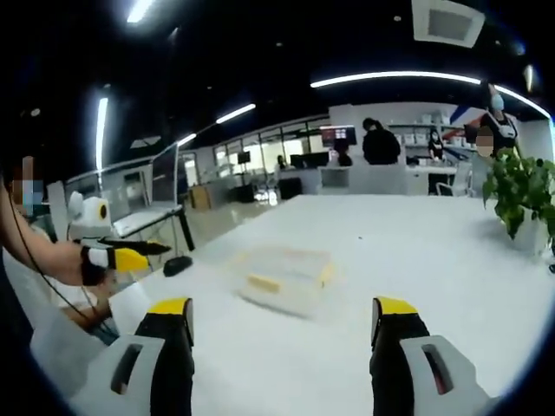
please estimate depth for pixel x=212, y=178
In centimetres, please. -> About 513 centimetres
Checking: how far is pixel x=251, y=107 from my camera right now, in centimetres? -> About 403 centimetres
Locate a mouse and estimate the distance from the camera (centimetres). -> x=177, y=264, 45 centimetres
Give a pixel on any container, and its distance along the optical axis in centimetres. -> x=286, y=277, 39 centimetres
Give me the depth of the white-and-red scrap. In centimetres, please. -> Can't see any white-and-red scrap
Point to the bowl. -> Bowl not found
